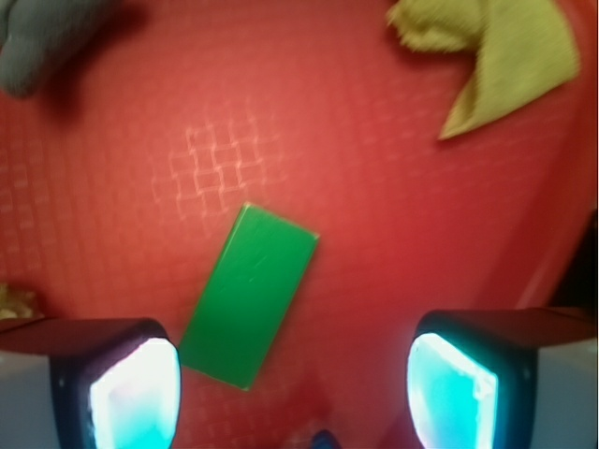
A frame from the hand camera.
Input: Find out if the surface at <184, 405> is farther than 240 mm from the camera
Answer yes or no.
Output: no
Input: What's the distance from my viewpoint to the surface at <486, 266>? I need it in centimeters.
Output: 12.6 cm
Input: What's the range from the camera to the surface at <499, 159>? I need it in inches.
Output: 4.9 in
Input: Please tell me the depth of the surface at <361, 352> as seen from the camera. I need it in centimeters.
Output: 12.4 cm
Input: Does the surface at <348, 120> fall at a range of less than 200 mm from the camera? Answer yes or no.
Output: yes
